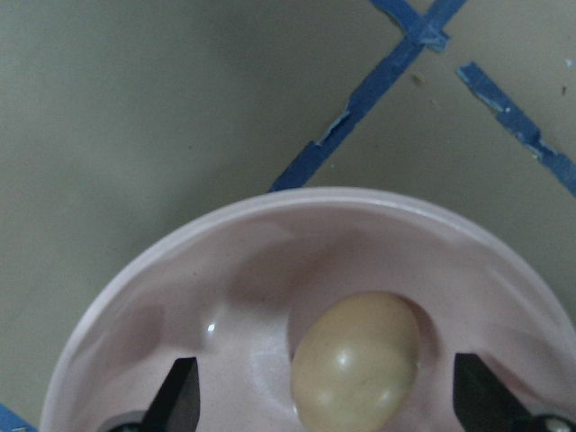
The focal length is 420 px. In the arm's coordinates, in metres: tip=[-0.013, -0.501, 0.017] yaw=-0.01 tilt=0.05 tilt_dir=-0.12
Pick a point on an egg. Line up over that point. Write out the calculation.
Egg: at (355, 362)
Where the gripper would land: (322, 366)
Gap right in the image ≈ 0.011 m
Gap up in the image ≈ 0.006 m
Image right, in the arm's axes = (cos(yaw), sin(yaw)) = (cos(-0.01), sin(-0.01)) = (1.000, -0.010)
Image up, in the arm's axes = (-sin(yaw), cos(yaw)) = (0.010, 1.000)
Move = gap right × image right + gap up × image up = 0.011 × (1.000, -0.010) + 0.006 × (0.010, 1.000) = (0.011, 0.006) m
New position = tip + move = (-0.013, -0.501) + (0.011, 0.006) = (-0.002, -0.495) m
Length of the move = √(0.011² + 0.006²) = 0.013 m
Already lined up (within 0.02 m)? 0.013 < 0.02, so yes
